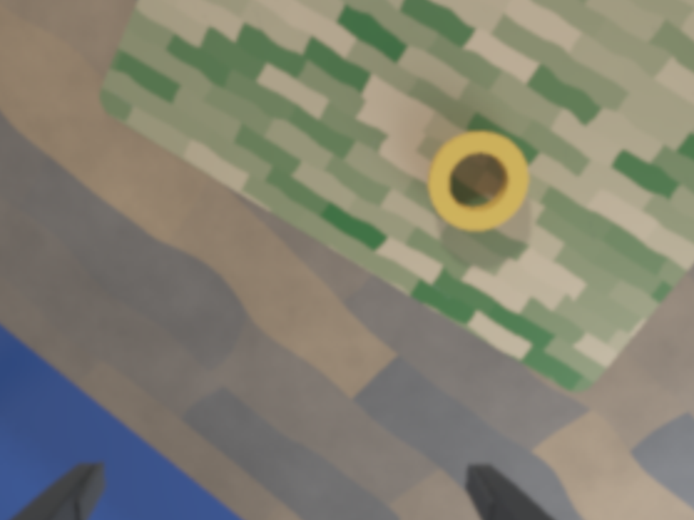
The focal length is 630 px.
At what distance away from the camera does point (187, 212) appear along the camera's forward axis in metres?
0.389

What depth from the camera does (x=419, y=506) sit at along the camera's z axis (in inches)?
16.59

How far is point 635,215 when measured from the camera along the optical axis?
37.1 cm

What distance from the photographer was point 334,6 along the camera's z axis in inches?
14.12

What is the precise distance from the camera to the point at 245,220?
1.272ft

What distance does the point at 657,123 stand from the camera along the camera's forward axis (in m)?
0.360

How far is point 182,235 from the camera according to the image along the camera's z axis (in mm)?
393

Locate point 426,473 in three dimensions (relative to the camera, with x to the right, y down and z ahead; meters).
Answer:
(0.053, 0.144, 0.416)

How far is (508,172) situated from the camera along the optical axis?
35.2 cm

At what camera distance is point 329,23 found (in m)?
0.361
